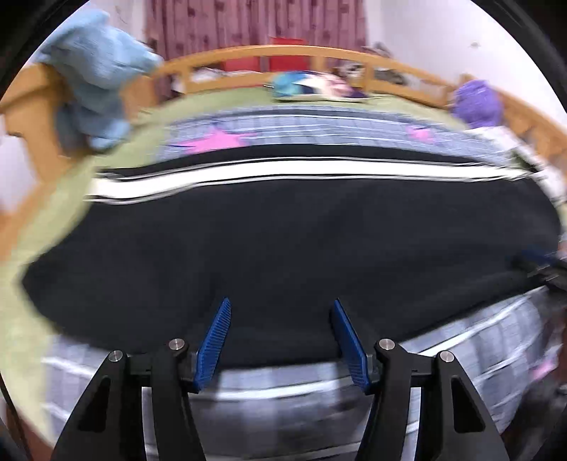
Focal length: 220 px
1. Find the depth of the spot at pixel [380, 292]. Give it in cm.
12.9 centimetres
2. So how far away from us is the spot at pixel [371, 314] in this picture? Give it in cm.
11.9 centimetres
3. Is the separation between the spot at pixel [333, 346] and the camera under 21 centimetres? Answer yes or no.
yes
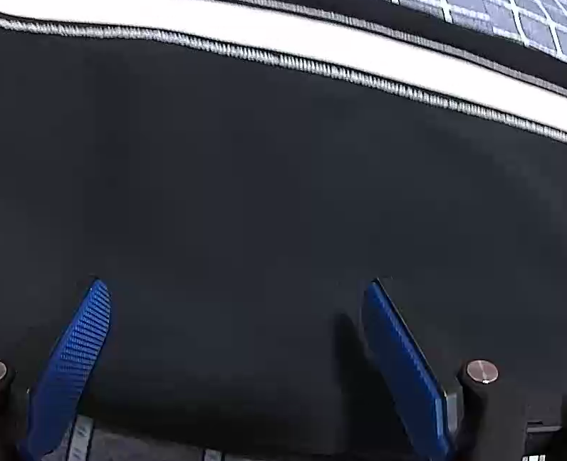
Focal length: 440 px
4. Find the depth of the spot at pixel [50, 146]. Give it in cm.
15.7 centimetres
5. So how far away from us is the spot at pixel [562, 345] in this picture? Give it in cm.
17.0 centimetres
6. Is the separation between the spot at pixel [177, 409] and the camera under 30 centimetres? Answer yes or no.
yes
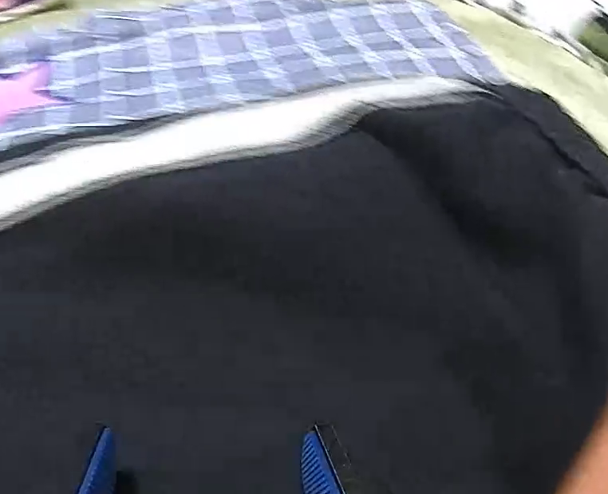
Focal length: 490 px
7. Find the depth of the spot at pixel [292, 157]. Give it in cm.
21.9 centimetres
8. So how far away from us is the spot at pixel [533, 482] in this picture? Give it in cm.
12.7 centimetres
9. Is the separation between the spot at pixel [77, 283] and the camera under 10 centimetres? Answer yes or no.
no
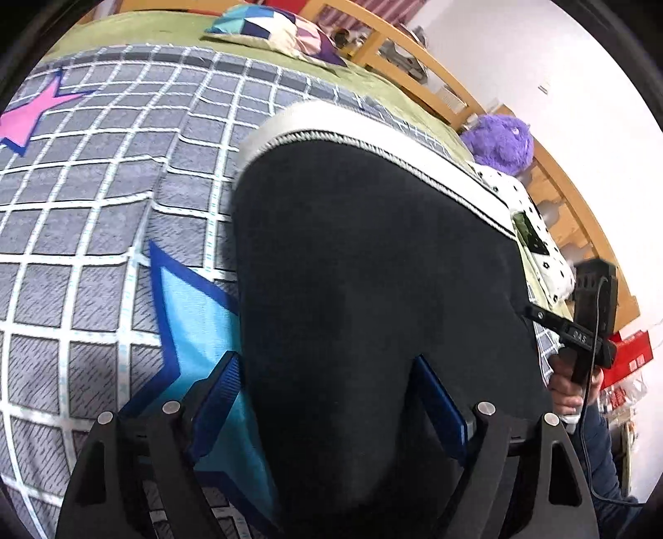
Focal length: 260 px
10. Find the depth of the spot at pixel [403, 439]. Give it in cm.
9.2 centimetres
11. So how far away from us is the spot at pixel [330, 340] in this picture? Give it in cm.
9.4 centimetres
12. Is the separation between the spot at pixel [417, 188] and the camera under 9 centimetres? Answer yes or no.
no
